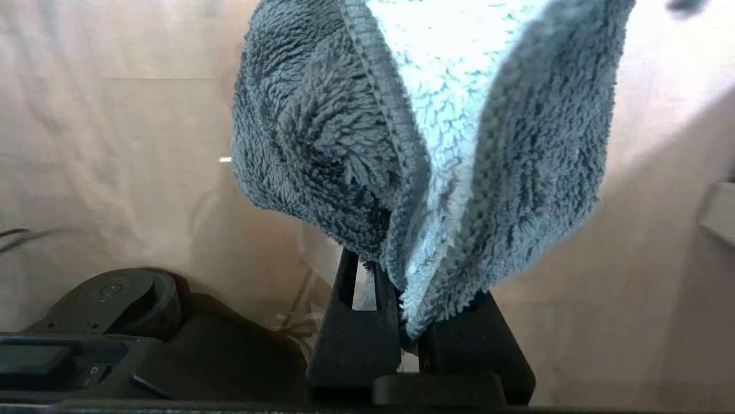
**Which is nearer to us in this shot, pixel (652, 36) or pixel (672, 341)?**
pixel (652, 36)

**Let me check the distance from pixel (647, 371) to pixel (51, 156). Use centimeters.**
93.4 centimetres

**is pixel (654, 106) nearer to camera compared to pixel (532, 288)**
yes

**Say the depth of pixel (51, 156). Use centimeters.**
47.0 centimetres

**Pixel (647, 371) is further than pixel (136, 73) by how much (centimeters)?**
15.6 centimetres

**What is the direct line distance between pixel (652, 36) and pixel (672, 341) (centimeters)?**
46.4 centimetres

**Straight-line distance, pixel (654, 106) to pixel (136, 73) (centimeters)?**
62.7 centimetres

